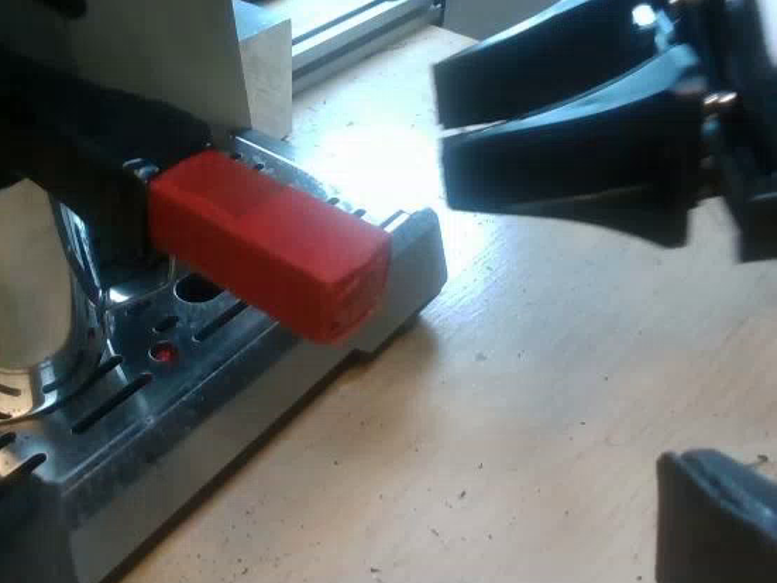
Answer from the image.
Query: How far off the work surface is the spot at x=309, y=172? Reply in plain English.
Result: It's 5.6 centimeters up.
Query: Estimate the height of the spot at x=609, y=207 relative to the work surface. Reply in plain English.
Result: It's 15.3 centimeters up.
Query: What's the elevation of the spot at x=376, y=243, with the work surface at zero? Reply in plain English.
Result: Its height is 19.5 centimeters.
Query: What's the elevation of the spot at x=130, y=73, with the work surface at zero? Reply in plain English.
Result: It's 11.1 centimeters up.
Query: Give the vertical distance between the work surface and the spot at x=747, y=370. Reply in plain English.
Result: It's 0.0 centimeters up.
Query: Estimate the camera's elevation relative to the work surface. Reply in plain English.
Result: It's 29.0 centimeters up.
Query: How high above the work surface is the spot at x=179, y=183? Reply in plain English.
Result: Its height is 19.7 centimeters.
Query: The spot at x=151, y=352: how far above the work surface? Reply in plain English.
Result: Its height is 5.7 centimeters.
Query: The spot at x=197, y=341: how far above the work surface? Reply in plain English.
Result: It's 5.6 centimeters up.
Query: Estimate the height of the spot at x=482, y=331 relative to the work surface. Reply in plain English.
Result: Its height is 0.0 centimeters.
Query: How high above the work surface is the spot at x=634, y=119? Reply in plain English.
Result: It's 18.1 centimeters up.
